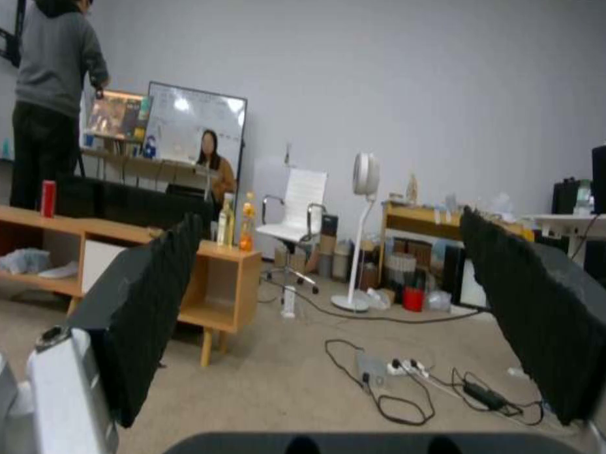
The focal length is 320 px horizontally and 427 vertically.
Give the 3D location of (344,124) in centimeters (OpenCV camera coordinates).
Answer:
(56.6, -103.7, 424.1)

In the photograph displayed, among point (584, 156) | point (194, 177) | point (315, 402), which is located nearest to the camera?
point (315, 402)

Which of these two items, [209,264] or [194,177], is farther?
[194,177]

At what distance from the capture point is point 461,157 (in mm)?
4057

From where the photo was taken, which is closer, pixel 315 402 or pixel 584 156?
pixel 315 402

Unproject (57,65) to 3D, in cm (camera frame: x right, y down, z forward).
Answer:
(-162.9, -80.7, 211.7)

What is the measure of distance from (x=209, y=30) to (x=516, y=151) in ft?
14.121

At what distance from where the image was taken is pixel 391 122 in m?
4.169

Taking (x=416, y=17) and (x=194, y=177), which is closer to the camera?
(x=194, y=177)

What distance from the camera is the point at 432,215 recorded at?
3.191m

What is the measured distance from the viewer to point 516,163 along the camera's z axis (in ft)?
13.061

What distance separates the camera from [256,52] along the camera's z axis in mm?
4406

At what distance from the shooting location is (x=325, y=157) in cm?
426.4

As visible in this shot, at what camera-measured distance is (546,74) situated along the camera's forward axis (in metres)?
3.953

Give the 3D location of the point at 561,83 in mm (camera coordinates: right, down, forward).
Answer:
(3273, -1360, 3934)

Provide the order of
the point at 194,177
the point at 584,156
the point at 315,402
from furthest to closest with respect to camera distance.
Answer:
the point at 584,156
the point at 194,177
the point at 315,402

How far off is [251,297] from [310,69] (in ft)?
11.156

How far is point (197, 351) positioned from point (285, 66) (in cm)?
356.6

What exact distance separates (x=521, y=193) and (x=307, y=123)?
2.828 m

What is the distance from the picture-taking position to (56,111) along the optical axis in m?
2.123

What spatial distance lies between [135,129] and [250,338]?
1931 millimetres

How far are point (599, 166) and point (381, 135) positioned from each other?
2785 mm

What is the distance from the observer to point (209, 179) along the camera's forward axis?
293.1 cm
